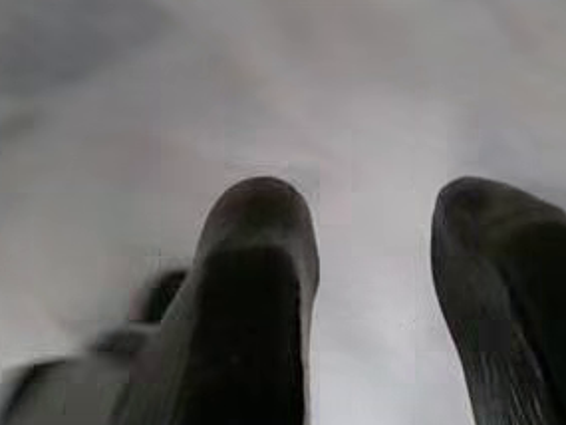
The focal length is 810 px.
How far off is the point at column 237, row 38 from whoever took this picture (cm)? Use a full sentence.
Looking through the camera, the point at column 237, row 38 is about 64.2 cm away.

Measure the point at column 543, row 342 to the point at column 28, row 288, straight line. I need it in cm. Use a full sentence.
The actual distance between the point at column 543, row 342 and the point at column 28, row 288 is close to 60.0 cm.

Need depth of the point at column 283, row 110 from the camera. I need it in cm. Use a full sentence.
In camera coordinates, the point at column 283, row 110 has a depth of 64.3 cm.

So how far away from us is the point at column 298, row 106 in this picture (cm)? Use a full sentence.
In this image, the depth of the point at column 298, row 106 is roughly 64.4 cm.

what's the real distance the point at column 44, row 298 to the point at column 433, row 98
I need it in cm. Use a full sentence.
Measured in 3D, the distance from the point at column 44, row 298 to the point at column 433, row 98 is 34.6 cm.

